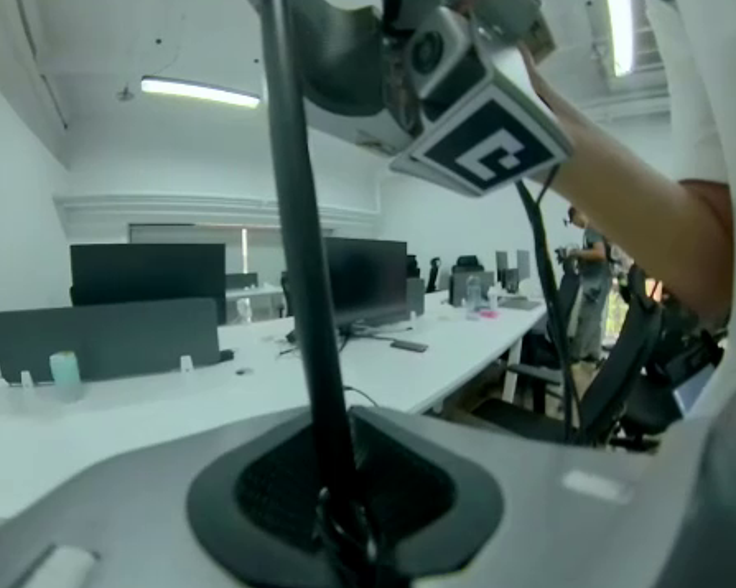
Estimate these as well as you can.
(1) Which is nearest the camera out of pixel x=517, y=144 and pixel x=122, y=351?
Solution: pixel x=517, y=144
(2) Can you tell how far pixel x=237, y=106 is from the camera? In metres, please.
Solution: 2.98
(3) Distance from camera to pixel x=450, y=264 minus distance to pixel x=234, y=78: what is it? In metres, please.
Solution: 2.03
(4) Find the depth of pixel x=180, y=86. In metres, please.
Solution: 1.49
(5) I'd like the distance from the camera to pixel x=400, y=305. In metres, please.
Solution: 1.30
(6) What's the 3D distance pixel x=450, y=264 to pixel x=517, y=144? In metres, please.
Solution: 4.38
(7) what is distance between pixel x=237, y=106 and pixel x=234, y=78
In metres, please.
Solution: 0.86
